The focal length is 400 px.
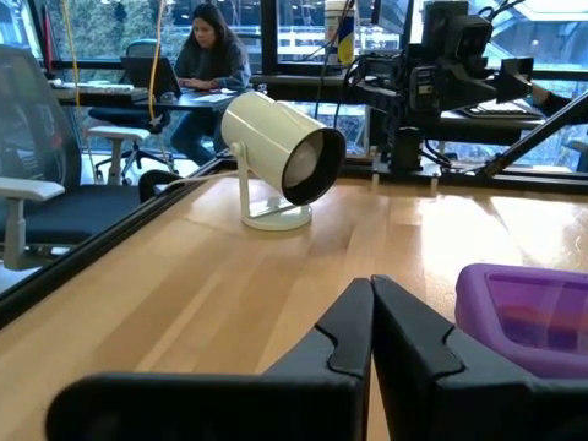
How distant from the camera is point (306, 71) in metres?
1.148

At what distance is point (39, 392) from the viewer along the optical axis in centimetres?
31.3

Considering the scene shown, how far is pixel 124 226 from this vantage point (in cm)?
56.7

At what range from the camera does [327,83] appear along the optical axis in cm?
106.4

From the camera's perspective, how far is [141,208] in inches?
24.29

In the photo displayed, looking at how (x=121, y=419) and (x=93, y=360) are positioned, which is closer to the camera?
(x=121, y=419)

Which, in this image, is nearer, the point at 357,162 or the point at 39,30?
the point at 357,162

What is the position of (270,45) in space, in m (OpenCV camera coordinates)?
(-0.065, -0.489, 1.120)

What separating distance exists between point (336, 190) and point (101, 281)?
16.65 inches

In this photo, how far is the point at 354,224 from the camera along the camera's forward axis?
59.4cm

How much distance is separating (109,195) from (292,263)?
4.891 ft

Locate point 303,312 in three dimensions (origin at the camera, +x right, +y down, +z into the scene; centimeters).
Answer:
(1.0, 9.3, 39.9)

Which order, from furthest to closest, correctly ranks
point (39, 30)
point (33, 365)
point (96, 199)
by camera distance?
point (39, 30) → point (96, 199) → point (33, 365)

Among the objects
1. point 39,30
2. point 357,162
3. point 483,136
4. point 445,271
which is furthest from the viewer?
point 39,30

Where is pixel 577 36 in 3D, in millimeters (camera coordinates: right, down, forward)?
(1998, -1300, 2645)

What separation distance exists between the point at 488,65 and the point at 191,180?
512 millimetres

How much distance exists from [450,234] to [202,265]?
1.133ft

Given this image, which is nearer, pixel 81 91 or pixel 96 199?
pixel 96 199

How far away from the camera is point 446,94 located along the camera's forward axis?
1.793 ft

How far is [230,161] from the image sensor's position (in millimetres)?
835

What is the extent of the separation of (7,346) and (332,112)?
3.149ft

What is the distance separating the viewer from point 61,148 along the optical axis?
5.674 feet

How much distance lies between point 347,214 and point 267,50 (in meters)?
0.703
